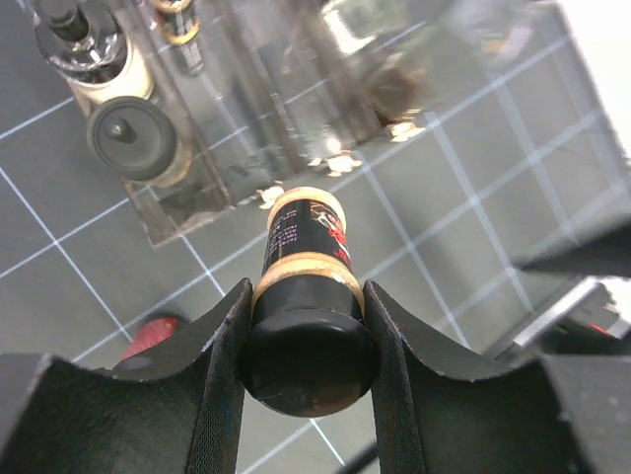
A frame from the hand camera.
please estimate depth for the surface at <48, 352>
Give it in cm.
The camera is 38.6 centimetres from the surface at <48, 352>.
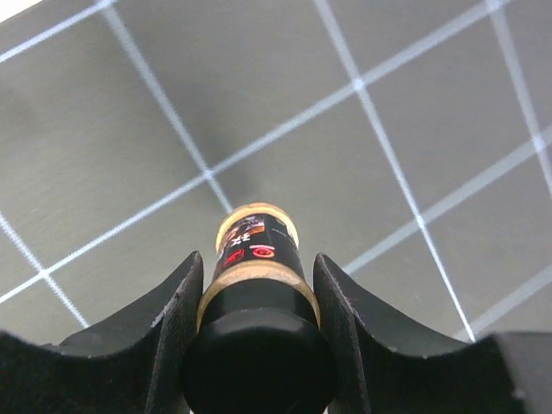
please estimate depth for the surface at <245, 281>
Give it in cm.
The camera is 11.7 centimetres from the surface at <245, 281>.
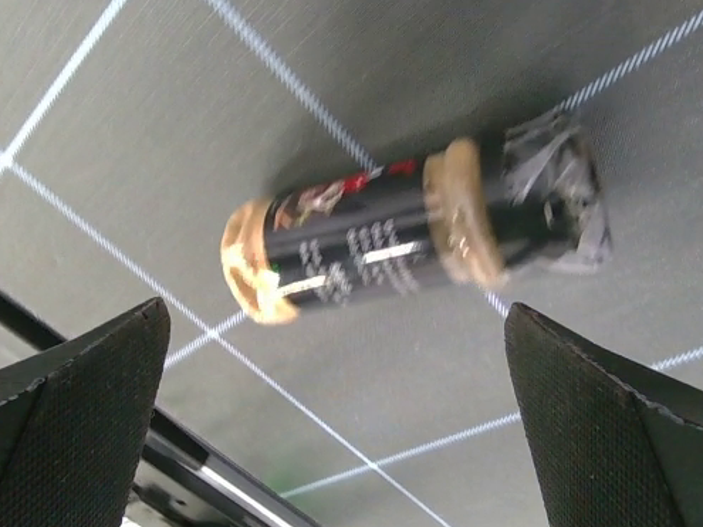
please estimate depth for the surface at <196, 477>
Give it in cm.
The camera is 31.5 centimetres from the surface at <196, 477>.
